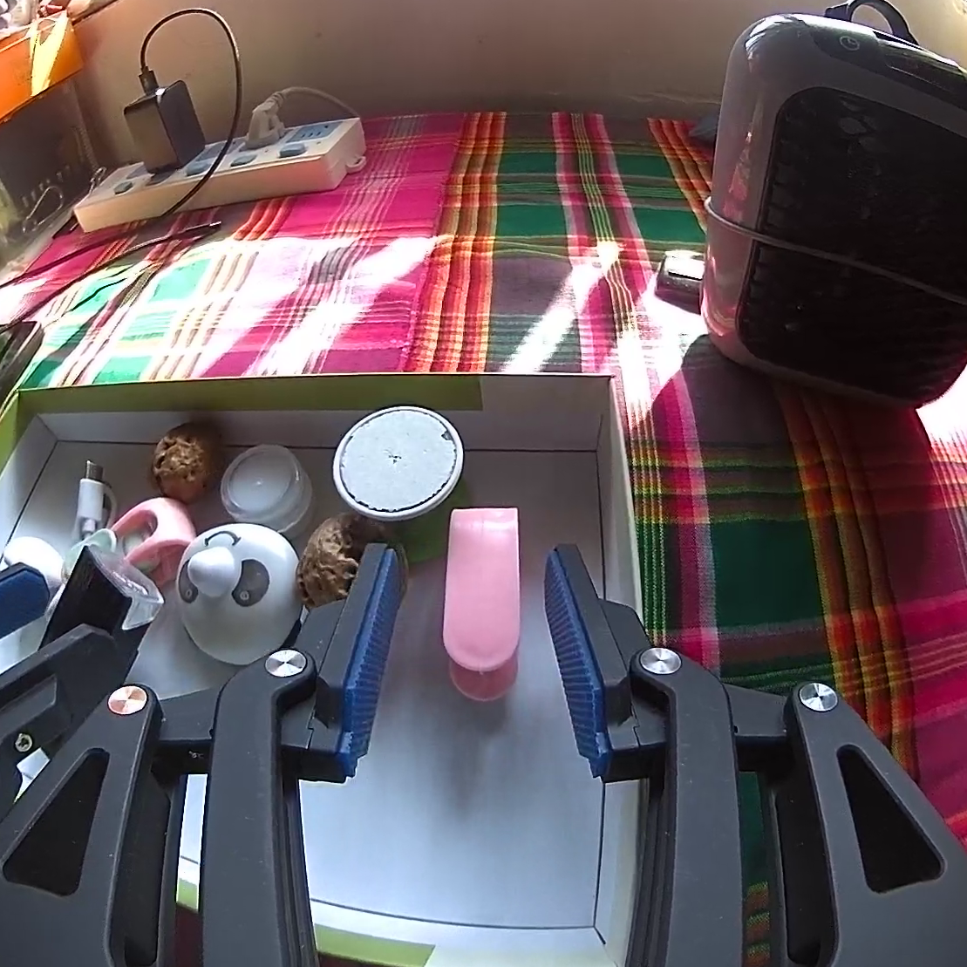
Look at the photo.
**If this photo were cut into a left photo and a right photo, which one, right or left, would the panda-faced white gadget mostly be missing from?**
Right

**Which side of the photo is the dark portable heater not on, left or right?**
Left

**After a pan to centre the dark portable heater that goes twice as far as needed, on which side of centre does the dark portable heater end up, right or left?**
Left

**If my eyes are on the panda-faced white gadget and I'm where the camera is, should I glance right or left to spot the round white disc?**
Right

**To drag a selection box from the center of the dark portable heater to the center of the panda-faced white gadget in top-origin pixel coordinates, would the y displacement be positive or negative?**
Positive

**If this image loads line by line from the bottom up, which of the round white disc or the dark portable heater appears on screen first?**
The round white disc

